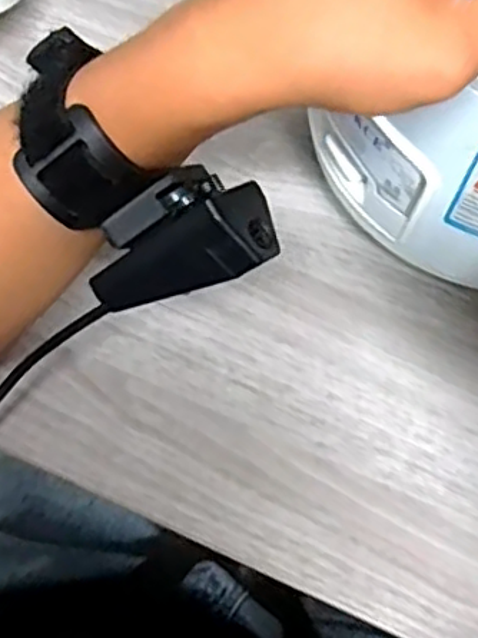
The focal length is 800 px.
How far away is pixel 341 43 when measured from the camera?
0.727 feet

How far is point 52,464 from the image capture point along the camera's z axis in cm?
40.0

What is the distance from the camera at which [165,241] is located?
0.28 metres

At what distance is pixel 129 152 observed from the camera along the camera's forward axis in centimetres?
25.3

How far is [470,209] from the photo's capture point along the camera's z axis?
33.8 cm

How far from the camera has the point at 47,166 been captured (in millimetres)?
257

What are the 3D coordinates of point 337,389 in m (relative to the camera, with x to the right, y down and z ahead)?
(0.050, 0.036, 0.412)

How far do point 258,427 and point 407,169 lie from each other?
149mm

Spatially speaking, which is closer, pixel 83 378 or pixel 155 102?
pixel 155 102

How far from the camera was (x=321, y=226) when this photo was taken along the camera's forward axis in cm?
44.5

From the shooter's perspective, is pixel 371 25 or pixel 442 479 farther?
pixel 442 479

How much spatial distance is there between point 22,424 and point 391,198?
212mm

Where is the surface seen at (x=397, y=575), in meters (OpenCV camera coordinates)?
(0.074, 0.119, 0.380)

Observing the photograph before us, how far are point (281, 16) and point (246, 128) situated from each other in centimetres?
23.3

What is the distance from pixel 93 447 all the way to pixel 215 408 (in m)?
0.06

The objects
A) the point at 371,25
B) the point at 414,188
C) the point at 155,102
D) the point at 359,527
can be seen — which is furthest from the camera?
the point at 359,527

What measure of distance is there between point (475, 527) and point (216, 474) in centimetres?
12.8

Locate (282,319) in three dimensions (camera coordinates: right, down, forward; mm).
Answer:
(23, 0, 424)

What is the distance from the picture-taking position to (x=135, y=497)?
0.39 m

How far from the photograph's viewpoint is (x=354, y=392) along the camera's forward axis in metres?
0.41

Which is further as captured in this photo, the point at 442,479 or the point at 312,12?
the point at 442,479

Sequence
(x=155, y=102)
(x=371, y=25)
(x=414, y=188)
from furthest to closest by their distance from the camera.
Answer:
(x=414, y=188)
(x=155, y=102)
(x=371, y=25)

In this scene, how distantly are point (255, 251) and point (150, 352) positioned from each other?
15.6 cm
